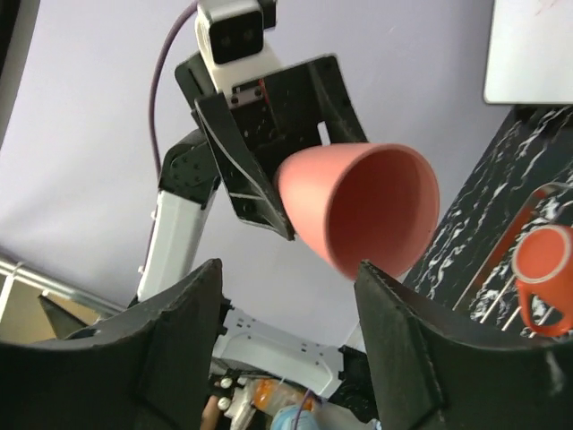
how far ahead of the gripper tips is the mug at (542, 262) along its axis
Roughly 3.5 in
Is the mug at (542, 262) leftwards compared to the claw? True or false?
False
